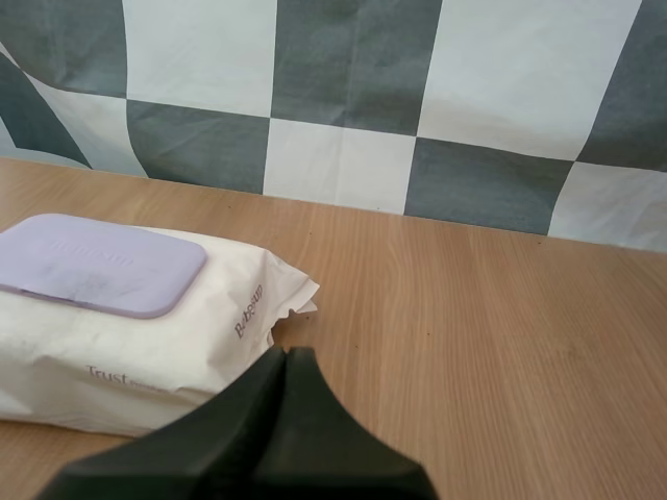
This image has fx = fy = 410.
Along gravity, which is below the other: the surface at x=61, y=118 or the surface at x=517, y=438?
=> The surface at x=517, y=438
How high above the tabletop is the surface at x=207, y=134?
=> 5.3 centimetres
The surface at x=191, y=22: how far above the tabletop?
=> 15.7 centimetres
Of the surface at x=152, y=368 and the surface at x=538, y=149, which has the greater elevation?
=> The surface at x=538, y=149
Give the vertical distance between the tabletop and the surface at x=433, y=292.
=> 0.0 centimetres
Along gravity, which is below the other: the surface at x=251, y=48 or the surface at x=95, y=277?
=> The surface at x=95, y=277
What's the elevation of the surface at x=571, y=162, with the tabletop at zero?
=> 8.0 centimetres
